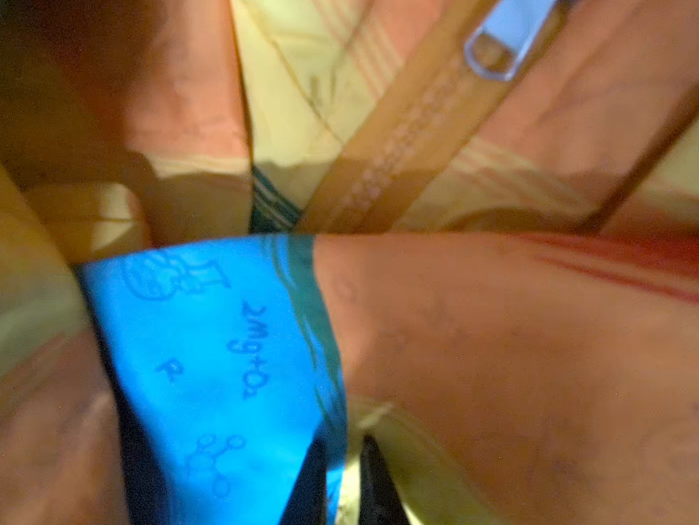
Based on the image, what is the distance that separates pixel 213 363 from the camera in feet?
0.291

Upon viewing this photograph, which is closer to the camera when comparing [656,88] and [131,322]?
[656,88]

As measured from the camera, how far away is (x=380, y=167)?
0.085m

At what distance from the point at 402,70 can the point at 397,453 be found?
0.086m

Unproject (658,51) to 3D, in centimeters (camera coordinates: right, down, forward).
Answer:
(5.5, -3.5, 6.4)

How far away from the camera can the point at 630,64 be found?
0.215 feet

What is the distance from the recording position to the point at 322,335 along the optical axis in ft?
0.285

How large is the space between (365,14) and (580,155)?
5.2 cm

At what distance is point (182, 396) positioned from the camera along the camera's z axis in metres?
0.090

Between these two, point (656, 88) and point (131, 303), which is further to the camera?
point (131, 303)

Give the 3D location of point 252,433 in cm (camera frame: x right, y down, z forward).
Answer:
(-2.7, 4.4, 9.1)

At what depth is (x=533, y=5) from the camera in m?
0.064

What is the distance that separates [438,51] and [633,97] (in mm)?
37

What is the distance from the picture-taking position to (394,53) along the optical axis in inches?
2.92

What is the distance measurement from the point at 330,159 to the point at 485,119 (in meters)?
0.036

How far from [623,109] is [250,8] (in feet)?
0.258

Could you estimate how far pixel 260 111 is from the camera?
3.31 inches

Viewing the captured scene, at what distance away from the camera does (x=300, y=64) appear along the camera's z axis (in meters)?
0.078

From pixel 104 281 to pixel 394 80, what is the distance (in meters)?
0.087

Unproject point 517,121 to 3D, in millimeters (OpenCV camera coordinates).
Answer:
(35, -27, 73)
